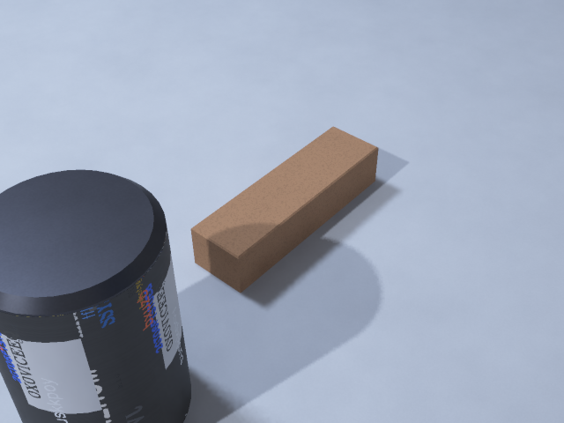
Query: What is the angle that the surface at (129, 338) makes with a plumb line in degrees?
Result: 0 deg.
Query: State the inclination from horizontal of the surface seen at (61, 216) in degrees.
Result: 0 deg.
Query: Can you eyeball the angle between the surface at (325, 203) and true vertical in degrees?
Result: 0 deg.
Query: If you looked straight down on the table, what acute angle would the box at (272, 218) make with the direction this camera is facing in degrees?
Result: 41 deg.
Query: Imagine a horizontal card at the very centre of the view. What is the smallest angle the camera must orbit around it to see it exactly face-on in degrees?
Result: 48 deg.
